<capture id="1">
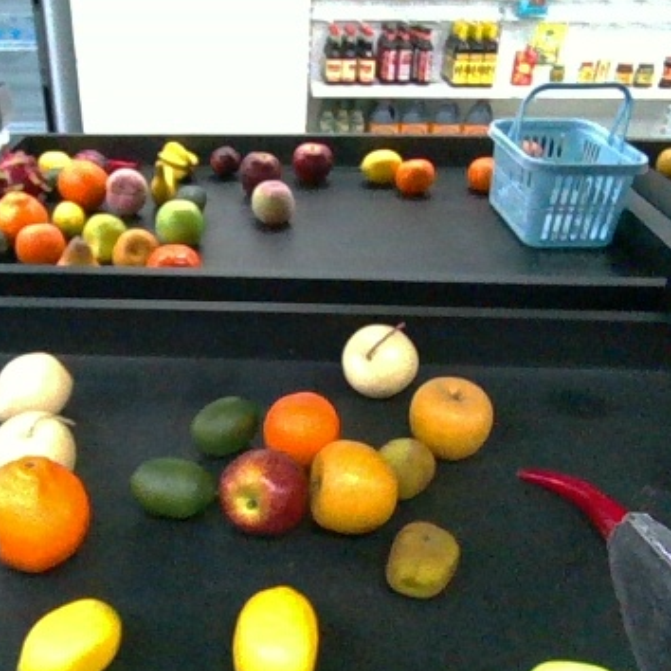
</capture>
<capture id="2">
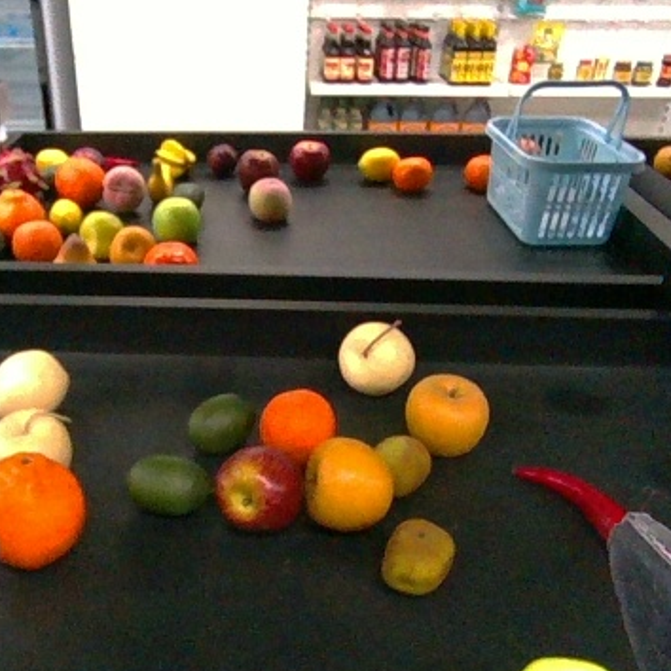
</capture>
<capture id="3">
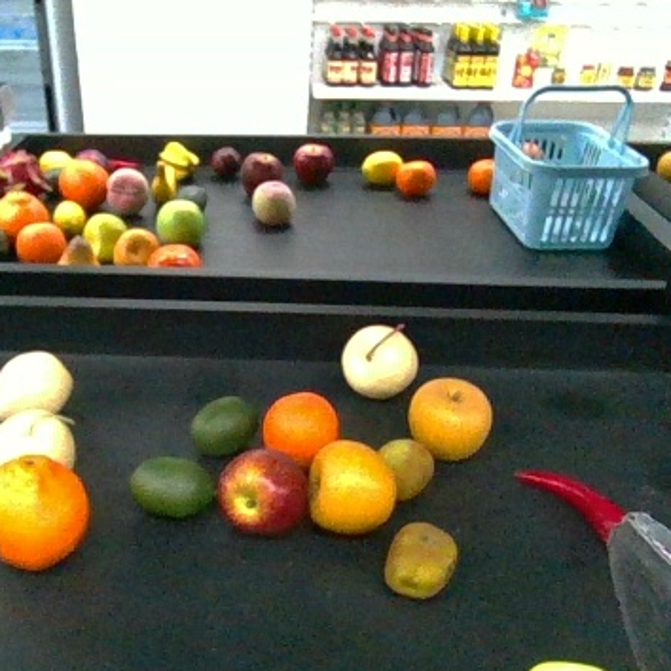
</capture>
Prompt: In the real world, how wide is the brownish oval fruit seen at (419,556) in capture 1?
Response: 5.5cm

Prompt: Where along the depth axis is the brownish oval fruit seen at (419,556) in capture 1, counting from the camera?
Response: 63.5cm

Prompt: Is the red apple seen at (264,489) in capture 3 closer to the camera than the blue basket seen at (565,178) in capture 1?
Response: yep

